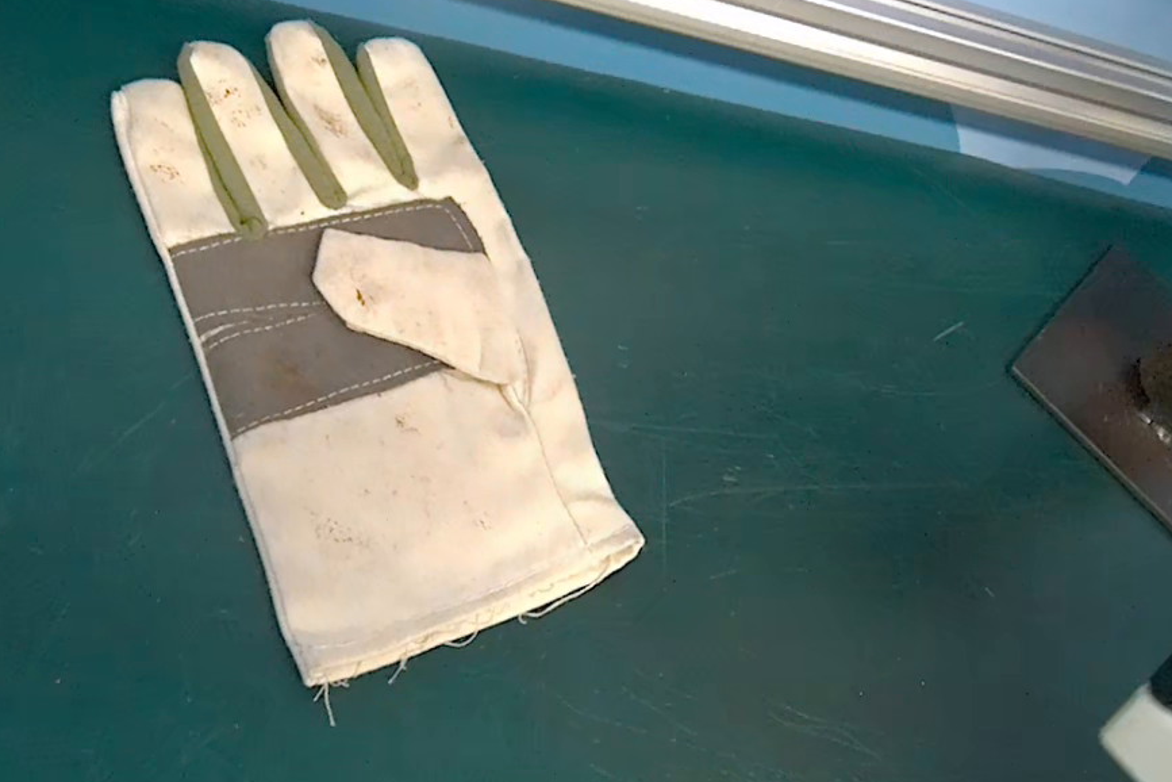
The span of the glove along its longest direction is 22.1 cm.
